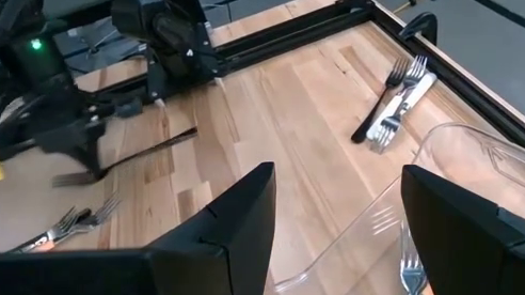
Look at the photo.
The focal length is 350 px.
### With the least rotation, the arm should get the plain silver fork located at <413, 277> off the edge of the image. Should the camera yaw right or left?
left

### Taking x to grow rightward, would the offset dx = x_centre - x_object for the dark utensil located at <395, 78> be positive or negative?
negative

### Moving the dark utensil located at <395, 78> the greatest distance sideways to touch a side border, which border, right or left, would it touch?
left

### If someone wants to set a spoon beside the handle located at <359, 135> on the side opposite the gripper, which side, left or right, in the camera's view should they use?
right

